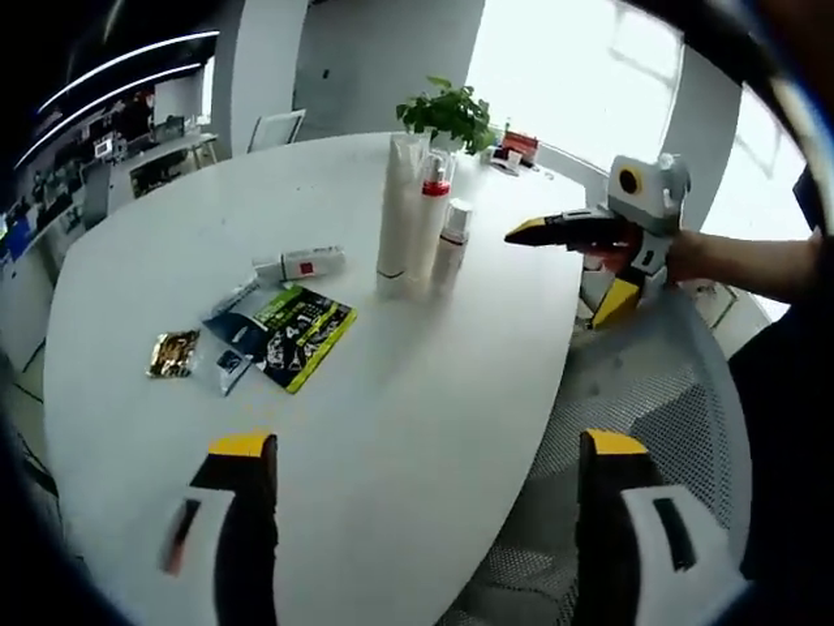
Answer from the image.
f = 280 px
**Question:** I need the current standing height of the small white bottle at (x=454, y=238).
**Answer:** 12.2 cm.

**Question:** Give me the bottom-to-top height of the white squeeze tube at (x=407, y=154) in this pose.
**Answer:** 18.1 cm.

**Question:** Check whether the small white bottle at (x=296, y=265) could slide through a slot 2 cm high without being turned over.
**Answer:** No.

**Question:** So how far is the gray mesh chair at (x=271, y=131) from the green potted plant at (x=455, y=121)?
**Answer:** 81.5 cm.

